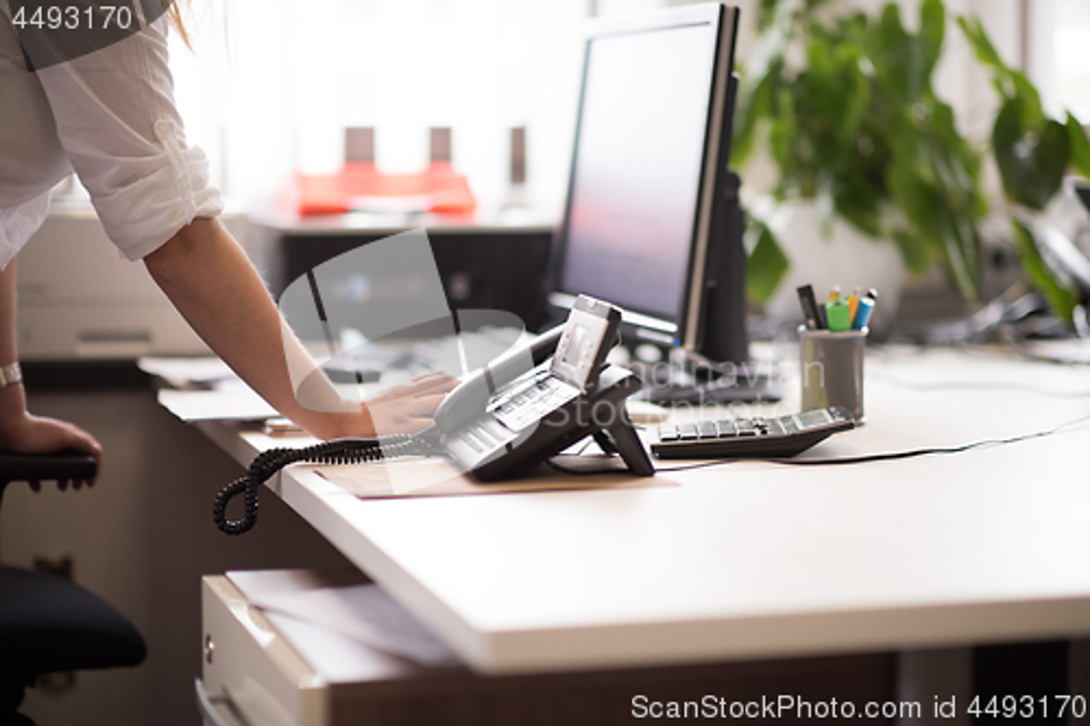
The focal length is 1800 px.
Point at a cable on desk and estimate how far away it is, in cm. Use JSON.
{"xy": [315, 458], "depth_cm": 182.7}
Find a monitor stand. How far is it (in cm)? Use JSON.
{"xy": [707, 382], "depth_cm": 236.8}
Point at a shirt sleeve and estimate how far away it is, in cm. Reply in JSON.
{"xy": [131, 140], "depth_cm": 179.6}
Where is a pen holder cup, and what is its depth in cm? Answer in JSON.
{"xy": [831, 369], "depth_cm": 207.1}
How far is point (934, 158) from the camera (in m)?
2.929
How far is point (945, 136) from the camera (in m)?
2.985
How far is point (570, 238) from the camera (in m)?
2.573
